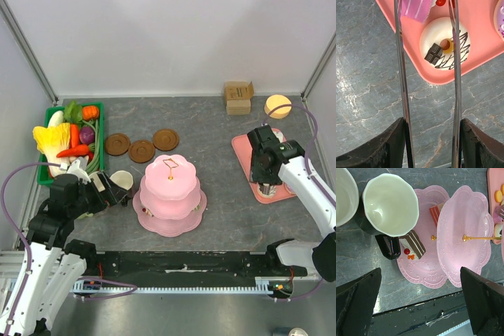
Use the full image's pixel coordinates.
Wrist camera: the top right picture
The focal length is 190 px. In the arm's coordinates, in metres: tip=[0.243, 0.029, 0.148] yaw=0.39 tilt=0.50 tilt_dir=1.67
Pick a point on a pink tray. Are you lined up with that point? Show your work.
Pink tray: at (484, 47)
Where the gripper would land: (417, 75)
Gap right in the image ~ 0.099 m
Gap up in the image ~ 0.038 m
Image right, in the arm's axes = (cos(yaw), sin(yaw)) = (cos(0.39), sin(0.39)) = (0.925, 0.380)
Image up, in the arm's axes = (-sin(yaw), cos(yaw)) = (-0.380, 0.925)
Move = gap right * image right + gap up * image up = 0.099 * (0.925, 0.380) + 0.038 * (-0.380, 0.925) = (0.077, 0.073) m
Target = tip + move = (0.243, 0.029) + (0.077, 0.073) = (0.320, 0.102) m
Distance to move = sqrt(0.077**2 + 0.073**2) = 0.106 m
Lined up (within 0.02 m)? 0.106 >= 0.02, so no
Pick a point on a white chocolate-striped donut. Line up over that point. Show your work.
White chocolate-striped donut: at (443, 44)
Where the gripper would land: (417, 75)
Gap right in the image ~ 0.034 m
Gap up in the image ~ 0.046 m
Image right, in the arm's axes = (cos(yaw), sin(yaw)) = (cos(0.39), sin(0.39)) = (0.925, 0.380)
Image up, in the arm's axes = (-sin(yaw), cos(yaw)) = (-0.380, 0.925)
Move = gap right * image right + gap up * image up = 0.034 * (0.925, 0.380) + 0.046 * (-0.380, 0.925) = (0.014, 0.055) m
Target = tip + move = (0.243, 0.029) + (0.014, 0.055) = (0.257, 0.084) m
Distance to move = sqrt(0.014**2 + 0.055**2) = 0.057 m
Lined up before the move (within 0.02 m)? 0.057 >= 0.02, so no
